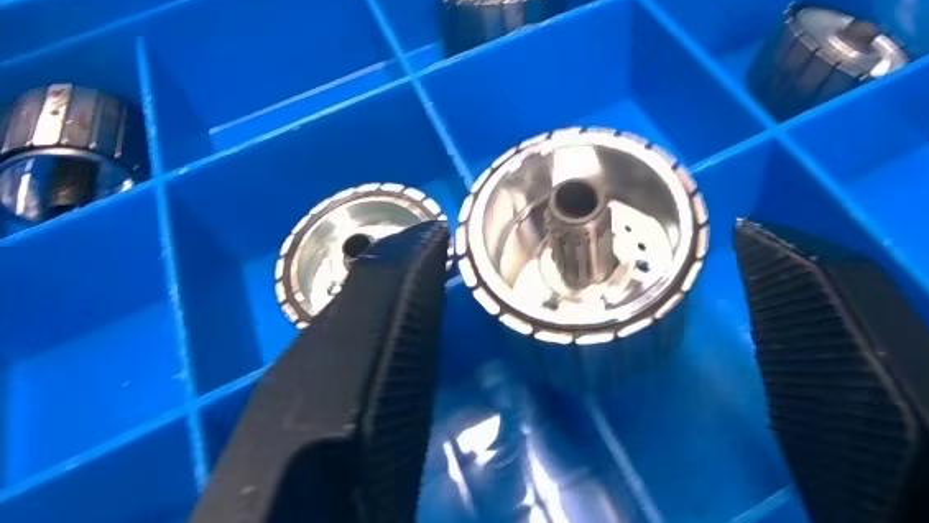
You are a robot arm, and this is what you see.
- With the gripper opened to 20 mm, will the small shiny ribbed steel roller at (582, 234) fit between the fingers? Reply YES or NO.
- NO
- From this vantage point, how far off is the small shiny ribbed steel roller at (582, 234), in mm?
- 100 mm
